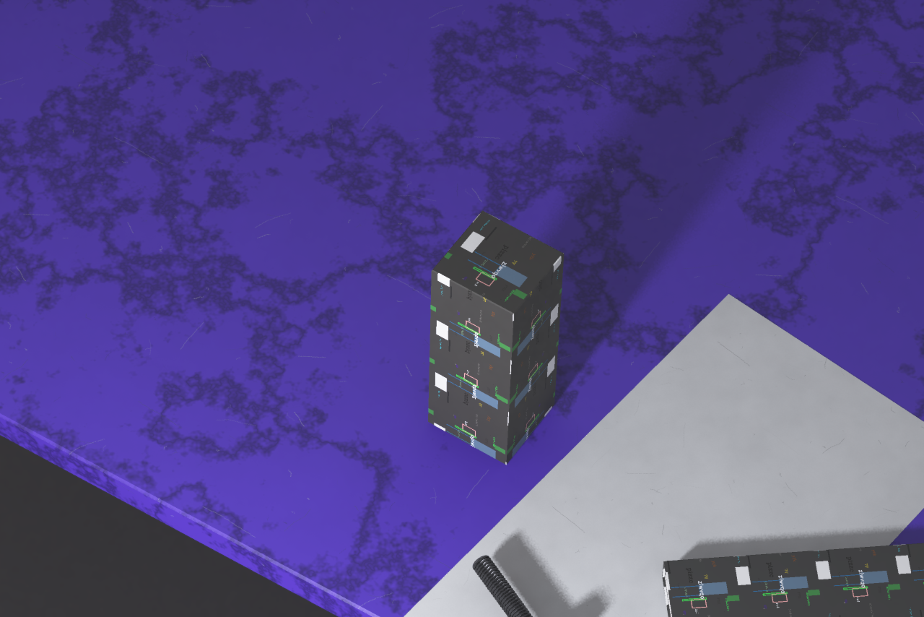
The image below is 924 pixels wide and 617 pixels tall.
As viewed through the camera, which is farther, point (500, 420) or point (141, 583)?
point (141, 583)

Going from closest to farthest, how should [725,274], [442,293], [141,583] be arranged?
1. [442,293]
2. [725,274]
3. [141,583]

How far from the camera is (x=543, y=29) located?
3505mm

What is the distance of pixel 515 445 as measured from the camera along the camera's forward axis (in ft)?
10.600

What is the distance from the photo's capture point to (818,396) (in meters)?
3.280

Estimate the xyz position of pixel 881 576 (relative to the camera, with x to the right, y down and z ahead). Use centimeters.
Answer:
(32.0, 20.4, 315.2)

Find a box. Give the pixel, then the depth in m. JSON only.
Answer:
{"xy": [494, 336], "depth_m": 3.113}

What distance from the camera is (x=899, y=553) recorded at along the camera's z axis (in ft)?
10.384

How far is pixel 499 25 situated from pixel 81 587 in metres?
0.940

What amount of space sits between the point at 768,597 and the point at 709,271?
0.331 meters

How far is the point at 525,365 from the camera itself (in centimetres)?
315.9

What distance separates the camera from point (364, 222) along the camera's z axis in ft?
11.078

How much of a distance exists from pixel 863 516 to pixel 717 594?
0.486 feet

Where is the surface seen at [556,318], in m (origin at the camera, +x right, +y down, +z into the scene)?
(0.072, 0.008, 3.171)

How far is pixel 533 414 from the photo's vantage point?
323.4cm

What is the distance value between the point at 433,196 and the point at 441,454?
25.9 centimetres

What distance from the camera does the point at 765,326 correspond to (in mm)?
3320
